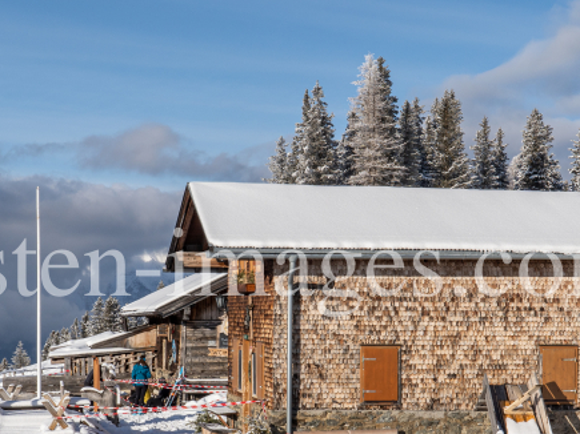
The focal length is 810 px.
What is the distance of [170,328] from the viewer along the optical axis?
34778mm

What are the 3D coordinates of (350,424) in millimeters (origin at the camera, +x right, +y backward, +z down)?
(1470, -19841, 5126)

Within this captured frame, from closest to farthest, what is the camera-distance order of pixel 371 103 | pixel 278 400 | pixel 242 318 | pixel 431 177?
1. pixel 278 400
2. pixel 242 318
3. pixel 371 103
4. pixel 431 177

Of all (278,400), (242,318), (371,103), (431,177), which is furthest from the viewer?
(431,177)

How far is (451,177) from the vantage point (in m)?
68.6

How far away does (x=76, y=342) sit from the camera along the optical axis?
41177 mm

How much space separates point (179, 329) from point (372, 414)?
43.7 ft

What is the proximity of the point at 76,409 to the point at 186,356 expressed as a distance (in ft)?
19.6

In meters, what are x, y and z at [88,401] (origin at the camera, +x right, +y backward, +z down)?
(-7.17, -28.20, 6.57)

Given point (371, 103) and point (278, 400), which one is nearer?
point (278, 400)

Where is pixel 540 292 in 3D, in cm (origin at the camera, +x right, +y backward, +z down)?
(645, -2124, 197)

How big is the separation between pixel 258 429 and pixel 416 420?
158 inches

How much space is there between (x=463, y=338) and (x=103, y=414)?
11634mm

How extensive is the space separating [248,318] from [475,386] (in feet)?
20.3

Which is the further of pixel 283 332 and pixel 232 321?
pixel 232 321

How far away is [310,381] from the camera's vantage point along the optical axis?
19.8 metres

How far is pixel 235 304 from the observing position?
953 inches

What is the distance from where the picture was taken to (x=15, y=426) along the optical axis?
20.5 m

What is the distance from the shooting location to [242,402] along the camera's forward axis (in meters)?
22.2

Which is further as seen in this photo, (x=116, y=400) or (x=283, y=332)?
(x=116, y=400)

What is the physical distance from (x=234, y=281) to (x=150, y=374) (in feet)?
41.5

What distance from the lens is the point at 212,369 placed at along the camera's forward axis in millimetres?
29919

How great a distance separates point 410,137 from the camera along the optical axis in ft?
215
